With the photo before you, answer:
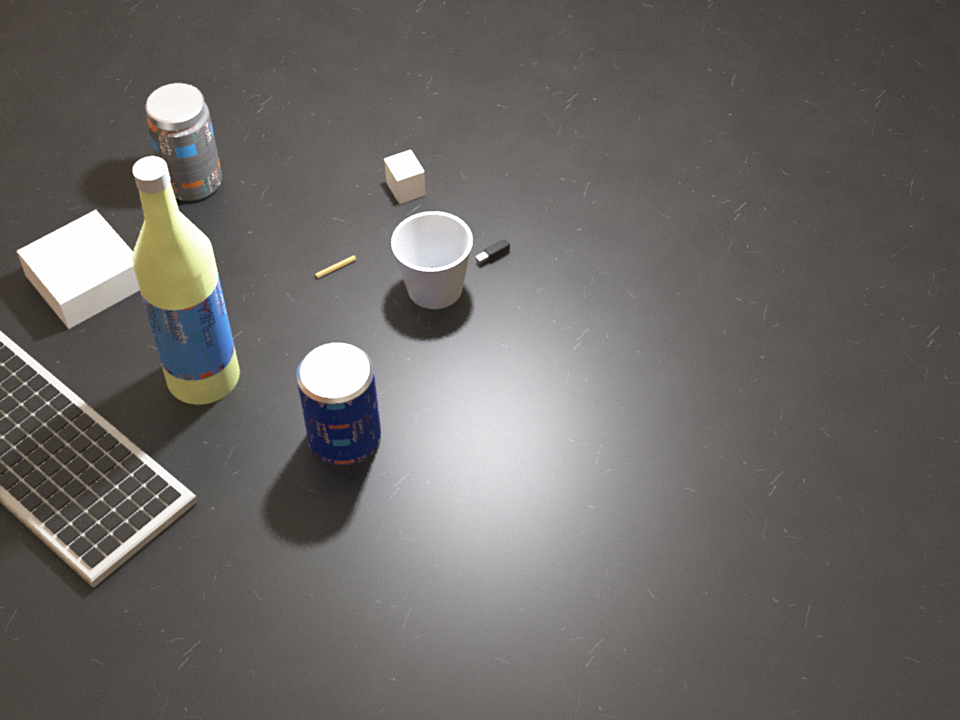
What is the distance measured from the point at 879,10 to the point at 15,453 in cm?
118.2

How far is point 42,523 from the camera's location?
4.999 ft

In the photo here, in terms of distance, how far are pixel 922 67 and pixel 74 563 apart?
1.157m

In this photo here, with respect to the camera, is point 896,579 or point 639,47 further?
point 639,47

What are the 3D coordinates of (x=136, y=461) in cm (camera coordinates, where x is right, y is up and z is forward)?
(-34.0, -10.0, 156.3)

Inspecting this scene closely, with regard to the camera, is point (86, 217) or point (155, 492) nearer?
point (155, 492)

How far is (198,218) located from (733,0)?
29.18 inches

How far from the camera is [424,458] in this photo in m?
1.579

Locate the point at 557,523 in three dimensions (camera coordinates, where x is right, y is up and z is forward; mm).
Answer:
(75, -158, 1527)

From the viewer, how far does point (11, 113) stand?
191.0cm

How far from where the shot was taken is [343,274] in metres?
1.735

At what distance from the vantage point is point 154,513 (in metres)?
1.525

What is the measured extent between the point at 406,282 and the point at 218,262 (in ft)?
0.734

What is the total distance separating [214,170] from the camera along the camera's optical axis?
5.885ft

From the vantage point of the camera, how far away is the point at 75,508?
153.0 cm

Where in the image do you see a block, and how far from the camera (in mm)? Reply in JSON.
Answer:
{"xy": [405, 177], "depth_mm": 1771}

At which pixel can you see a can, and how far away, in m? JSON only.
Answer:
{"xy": [339, 403], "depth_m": 1.492}

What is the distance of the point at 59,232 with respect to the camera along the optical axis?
1726 mm

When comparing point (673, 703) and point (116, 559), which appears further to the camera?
point (116, 559)
